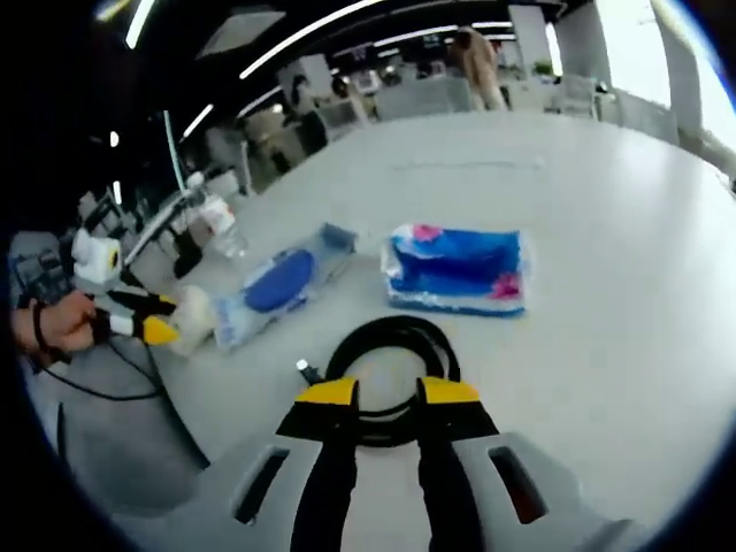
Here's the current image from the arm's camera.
Which has the larger depth value, the surface at (306,115) or the tissue packet seen at (458,268)? Use a full sentence.
Between the surface at (306,115) and the tissue packet seen at (458,268), the one lying at greater depth is the surface at (306,115).
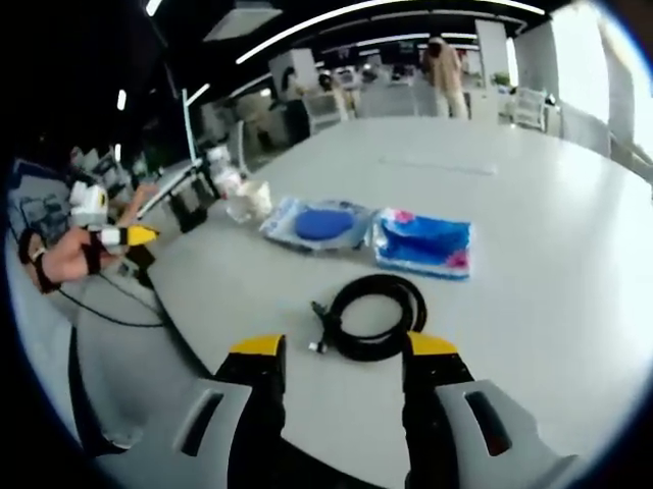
Which has the larger depth value, the cup seen at (251,201) or the blue packet seen at (423,246)? Use a full sentence.
Between the cup seen at (251,201) and the blue packet seen at (423,246), the one lying at greater depth is the cup.
